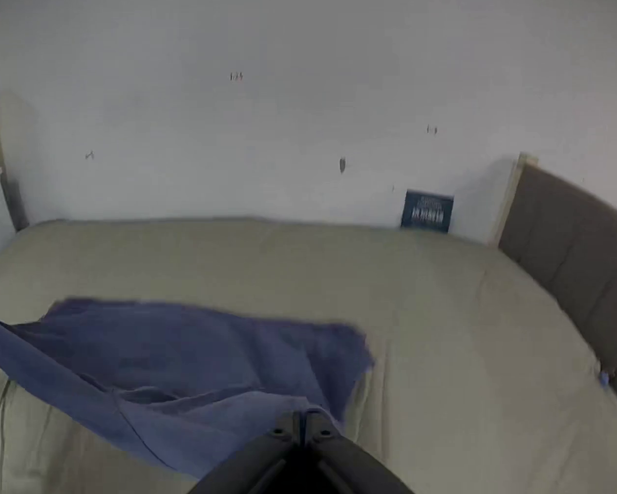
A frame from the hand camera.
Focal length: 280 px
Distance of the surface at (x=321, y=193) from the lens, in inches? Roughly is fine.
37 in.
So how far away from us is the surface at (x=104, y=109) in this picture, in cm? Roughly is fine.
79 cm.
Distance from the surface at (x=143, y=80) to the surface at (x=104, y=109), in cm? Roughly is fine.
20 cm.
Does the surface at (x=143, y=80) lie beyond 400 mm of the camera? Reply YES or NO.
YES.
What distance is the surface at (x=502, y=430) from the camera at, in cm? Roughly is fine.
25 cm.
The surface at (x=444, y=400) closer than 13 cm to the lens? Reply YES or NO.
NO.
